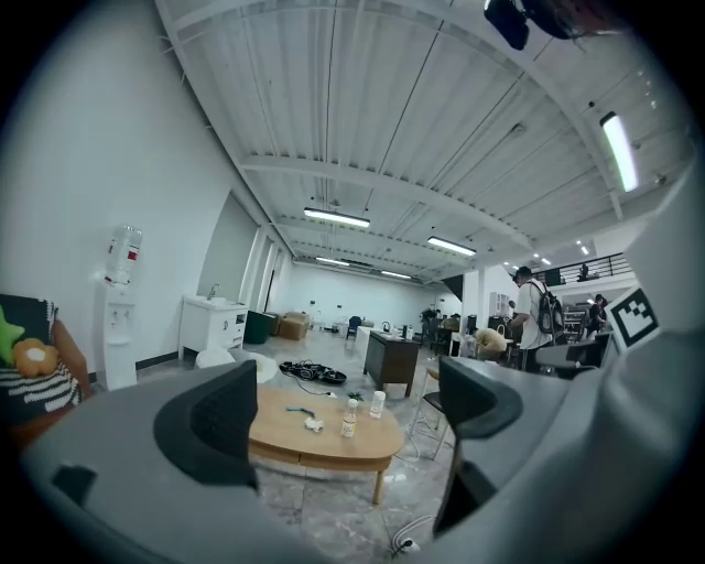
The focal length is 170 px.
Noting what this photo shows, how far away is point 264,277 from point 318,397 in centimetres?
413.7

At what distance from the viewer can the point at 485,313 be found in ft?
11.830

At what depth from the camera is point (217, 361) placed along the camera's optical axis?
1.358 m

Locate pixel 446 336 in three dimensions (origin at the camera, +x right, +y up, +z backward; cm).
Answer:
(311.2, -184.1, -481.9)

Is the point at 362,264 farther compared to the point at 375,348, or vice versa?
the point at 362,264

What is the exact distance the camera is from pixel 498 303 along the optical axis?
13.651ft

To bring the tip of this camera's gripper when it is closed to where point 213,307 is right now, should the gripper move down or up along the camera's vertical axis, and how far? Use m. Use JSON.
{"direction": "down", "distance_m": 0.263}

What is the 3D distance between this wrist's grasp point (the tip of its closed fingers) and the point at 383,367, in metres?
2.069

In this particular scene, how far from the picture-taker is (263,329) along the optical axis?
9.862 feet

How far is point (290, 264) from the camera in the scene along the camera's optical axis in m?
5.025

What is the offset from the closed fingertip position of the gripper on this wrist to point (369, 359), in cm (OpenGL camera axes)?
(27.4, -117.8, -229.7)

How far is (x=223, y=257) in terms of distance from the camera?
7.907 ft

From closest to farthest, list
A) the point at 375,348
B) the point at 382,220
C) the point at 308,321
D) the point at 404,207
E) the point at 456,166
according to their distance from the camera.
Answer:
the point at 456,166 → the point at 375,348 → the point at 404,207 → the point at 382,220 → the point at 308,321

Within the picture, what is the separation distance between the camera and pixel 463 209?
7.042 ft

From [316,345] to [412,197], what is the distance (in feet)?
12.438

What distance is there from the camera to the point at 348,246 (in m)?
4.753

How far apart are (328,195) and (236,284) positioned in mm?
2558

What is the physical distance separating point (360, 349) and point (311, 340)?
1.418m

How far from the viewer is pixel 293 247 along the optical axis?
189.02 inches

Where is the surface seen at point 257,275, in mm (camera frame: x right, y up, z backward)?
(-2491, 116, -4039)

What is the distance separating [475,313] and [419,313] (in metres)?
1.818

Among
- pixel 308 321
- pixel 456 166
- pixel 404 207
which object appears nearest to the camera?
pixel 456 166

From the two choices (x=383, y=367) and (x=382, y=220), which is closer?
(x=383, y=367)

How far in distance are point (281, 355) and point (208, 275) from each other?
5.998 feet

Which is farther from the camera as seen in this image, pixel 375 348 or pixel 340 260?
pixel 340 260

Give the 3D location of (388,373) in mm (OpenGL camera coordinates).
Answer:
(458, -1164, -1866)

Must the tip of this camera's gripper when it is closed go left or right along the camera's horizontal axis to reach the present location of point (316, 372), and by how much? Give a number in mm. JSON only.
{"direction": "left", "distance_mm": 474}
